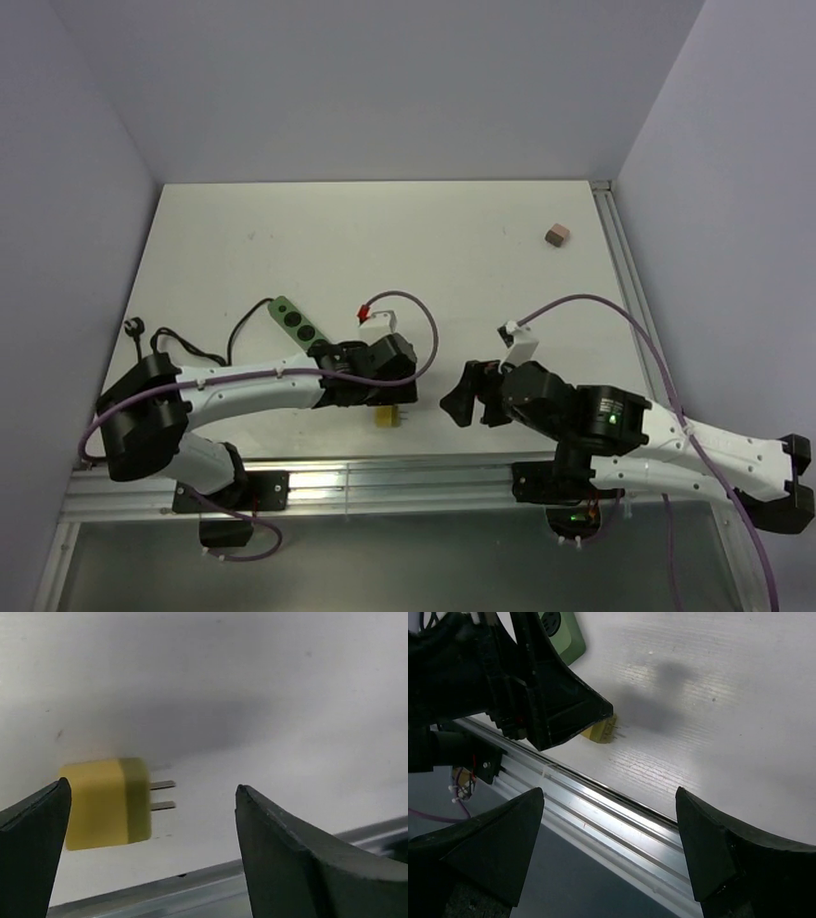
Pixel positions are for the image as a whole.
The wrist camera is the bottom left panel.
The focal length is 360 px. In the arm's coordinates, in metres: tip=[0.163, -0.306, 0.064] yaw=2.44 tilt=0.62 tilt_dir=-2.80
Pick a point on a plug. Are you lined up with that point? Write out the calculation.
Plug: pixel (106, 802)
Going straight down, the gripper lands at: (123, 748)
Gap right in the image ≈ -0.014 m
Gap up in the image ≈ -0.017 m
Image right, in the arm's axes = (cos(yaw), sin(yaw)) = (cos(2.44), sin(2.44)) = (-0.764, 0.645)
Image up, in the arm's axes = (-sin(yaw), cos(yaw)) = (-0.645, -0.764)
Move = gap right × image right + gap up × image up = -0.014 × (-0.764, 0.645) + (-0.017) × (-0.645, -0.764) = (0.022, 0.004) m
Target = tip + move = (0.163, -0.306) + (0.022, 0.004) = (0.185, -0.302) m
Length of the move = √(0.022² + 0.004²) = 0.022 m
Lined up (within 0.02 m)? 0.022 ≥ 0.02, so no
